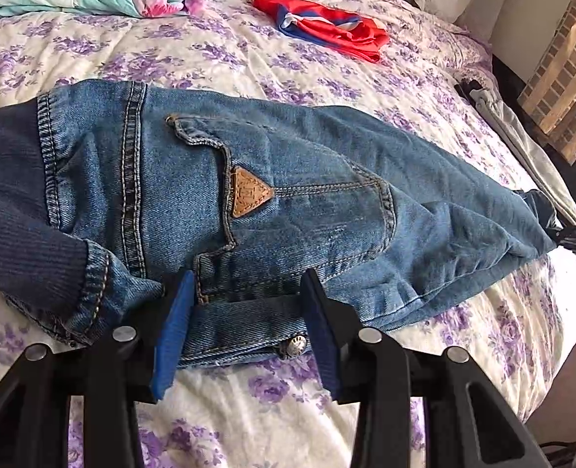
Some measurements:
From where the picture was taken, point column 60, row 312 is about 0.08 m away.
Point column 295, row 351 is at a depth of 0.12 m.
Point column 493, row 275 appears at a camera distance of 0.23 m.
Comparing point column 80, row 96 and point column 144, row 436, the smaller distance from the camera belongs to point column 144, row 436.
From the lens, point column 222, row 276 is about 0.12 m away.
